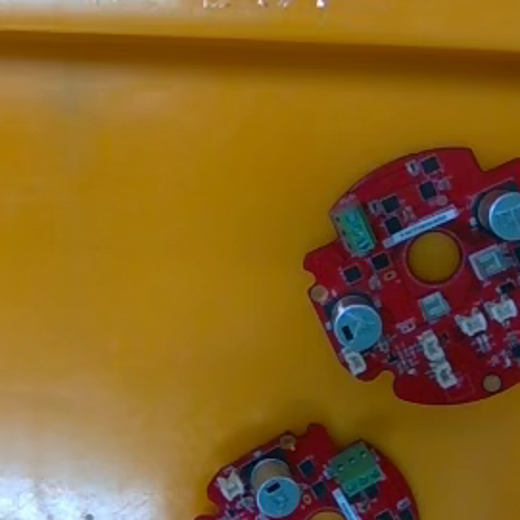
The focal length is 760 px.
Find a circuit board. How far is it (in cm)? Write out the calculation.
Pixel: (499, 315)
Edges: (389, 163), (502, 390)
Size in pixels = √((502 - 389)² + (390 - 163)²) = 254 px
Actual size ≈ 9.1 cm
Distance = focal length × actual size / size in pixels = 760 × 9.1 / 254 = 27.2 cm
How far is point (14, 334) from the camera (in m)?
0.287
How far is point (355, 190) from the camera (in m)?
0.267
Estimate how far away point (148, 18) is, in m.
0.196
